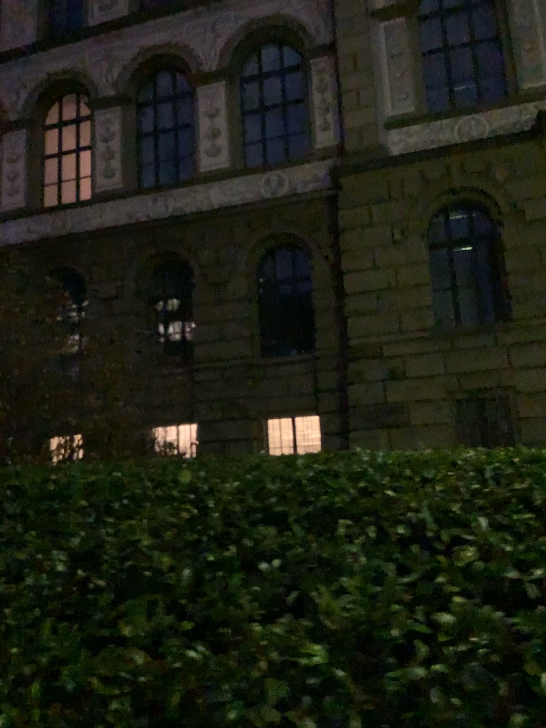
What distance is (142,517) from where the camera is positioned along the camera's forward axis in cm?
191

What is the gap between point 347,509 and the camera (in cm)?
190

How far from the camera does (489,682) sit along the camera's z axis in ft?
3.99

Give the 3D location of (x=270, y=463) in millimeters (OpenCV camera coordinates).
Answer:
(-7, 429, 2438)

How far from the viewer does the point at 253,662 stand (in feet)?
4.43

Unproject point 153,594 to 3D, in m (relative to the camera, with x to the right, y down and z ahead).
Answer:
(-0.32, 0.64, 1.64)

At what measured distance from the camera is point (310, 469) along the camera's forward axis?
227cm

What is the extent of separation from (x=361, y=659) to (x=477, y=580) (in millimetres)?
347

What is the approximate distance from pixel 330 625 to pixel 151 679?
0.42 m

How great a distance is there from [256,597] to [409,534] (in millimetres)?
499

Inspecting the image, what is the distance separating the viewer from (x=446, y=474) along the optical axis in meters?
2.02

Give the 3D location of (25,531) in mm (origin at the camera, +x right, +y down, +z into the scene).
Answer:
(-807, 575, 2000)

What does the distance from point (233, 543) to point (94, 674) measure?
0.51 meters

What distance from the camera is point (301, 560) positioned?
1.67 m

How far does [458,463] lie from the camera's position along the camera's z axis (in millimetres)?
2129

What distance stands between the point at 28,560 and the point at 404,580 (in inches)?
43.3

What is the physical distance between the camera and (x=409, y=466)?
2.15 meters
